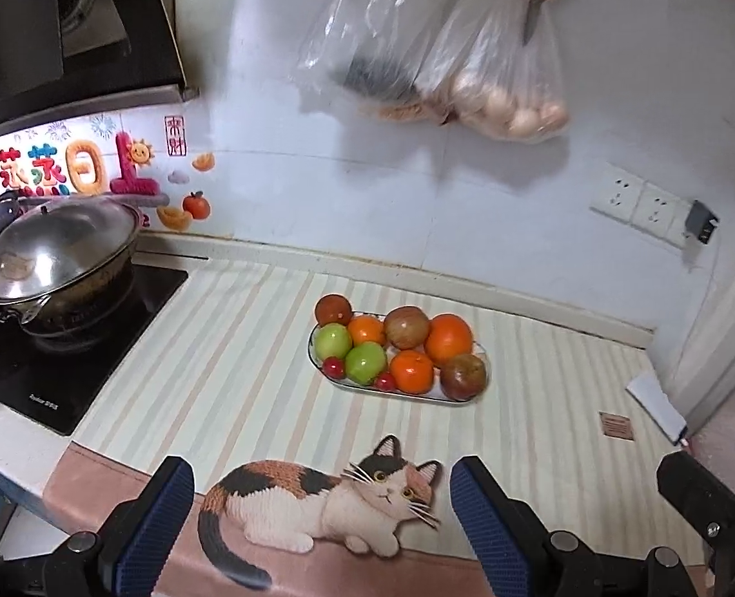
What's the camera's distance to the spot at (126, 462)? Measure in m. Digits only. 0.396
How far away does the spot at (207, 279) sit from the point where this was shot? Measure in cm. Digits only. 70.4
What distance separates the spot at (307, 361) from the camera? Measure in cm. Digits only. 57.6
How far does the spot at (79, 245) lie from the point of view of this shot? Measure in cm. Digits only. 47.1
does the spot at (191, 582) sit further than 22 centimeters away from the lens yes
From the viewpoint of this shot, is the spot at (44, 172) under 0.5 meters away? no
